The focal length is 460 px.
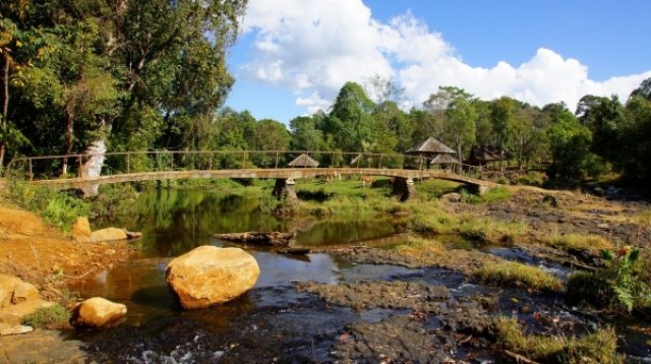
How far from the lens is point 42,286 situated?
11344 millimetres

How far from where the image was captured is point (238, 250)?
12.3m

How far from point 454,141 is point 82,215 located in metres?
58.9

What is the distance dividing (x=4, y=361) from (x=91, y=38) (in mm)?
19710

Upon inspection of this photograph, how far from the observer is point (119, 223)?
25.0 metres

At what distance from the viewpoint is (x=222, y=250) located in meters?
12.0

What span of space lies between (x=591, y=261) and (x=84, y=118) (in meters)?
25.1

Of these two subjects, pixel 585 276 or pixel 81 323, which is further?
pixel 585 276

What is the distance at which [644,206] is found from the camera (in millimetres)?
33469

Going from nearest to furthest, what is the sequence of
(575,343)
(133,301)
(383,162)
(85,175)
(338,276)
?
(575,343), (133,301), (338,276), (85,175), (383,162)

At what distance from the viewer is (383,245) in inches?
834

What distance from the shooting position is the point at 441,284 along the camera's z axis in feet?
46.2

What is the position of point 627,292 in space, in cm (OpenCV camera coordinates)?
(731, 268, 1116)

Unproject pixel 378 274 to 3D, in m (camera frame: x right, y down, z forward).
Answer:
(1.79, 3.09, 15.42)

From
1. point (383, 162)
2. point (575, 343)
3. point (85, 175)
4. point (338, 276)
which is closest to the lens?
point (575, 343)

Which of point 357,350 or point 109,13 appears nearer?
point 357,350

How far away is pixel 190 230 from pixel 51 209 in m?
8.08

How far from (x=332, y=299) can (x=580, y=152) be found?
146 ft

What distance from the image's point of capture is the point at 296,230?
25.5 meters

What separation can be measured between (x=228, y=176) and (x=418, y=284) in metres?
17.6

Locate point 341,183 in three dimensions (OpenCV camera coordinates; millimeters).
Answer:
(1753, 170, 51156)

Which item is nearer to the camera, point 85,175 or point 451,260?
point 451,260

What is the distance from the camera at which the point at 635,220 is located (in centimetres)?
2702
